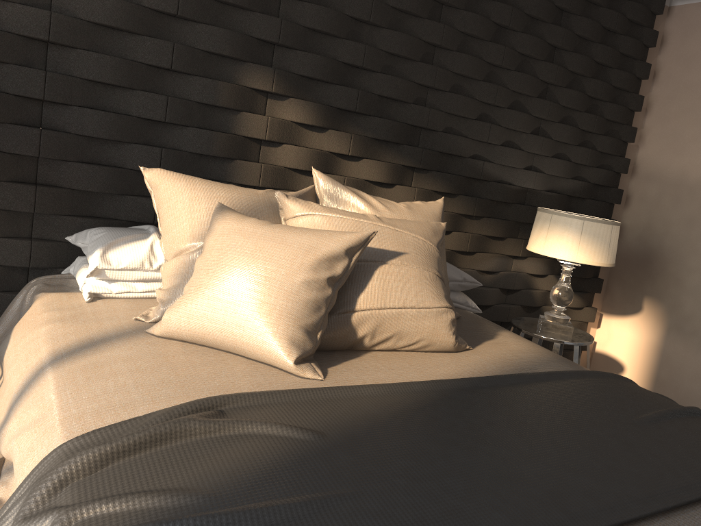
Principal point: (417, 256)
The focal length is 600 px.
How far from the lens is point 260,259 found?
1.60 meters

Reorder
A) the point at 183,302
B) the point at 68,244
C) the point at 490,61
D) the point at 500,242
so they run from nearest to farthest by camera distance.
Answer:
the point at 183,302 → the point at 68,244 → the point at 490,61 → the point at 500,242

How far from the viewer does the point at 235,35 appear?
2.39 meters

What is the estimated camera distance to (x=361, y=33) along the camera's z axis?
8.93 feet

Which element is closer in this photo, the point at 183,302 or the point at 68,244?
the point at 183,302

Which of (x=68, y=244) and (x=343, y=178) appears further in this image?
(x=343, y=178)

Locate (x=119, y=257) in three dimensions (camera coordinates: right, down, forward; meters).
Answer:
(-0.95, 0.00, 1.92)

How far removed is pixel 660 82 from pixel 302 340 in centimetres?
330

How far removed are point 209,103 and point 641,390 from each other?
1914 mm

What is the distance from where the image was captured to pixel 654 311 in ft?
12.6

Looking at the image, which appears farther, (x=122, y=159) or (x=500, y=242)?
(x=500, y=242)

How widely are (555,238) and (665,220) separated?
47.5 inches

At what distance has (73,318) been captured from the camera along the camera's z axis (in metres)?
1.76

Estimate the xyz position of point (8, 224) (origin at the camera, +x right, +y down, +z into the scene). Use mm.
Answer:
(-1445, -116, 2132)

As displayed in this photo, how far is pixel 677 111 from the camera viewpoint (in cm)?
379

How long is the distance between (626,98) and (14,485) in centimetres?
360

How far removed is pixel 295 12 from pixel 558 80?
1.56 metres

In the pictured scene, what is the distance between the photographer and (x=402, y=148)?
2.94m

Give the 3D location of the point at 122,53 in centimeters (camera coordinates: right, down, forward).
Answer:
(-108, -75, 222)

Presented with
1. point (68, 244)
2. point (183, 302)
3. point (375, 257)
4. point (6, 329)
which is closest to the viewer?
point (183, 302)

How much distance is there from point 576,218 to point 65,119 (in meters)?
2.22

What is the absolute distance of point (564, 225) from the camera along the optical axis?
298cm

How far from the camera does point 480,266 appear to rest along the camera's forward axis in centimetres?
337
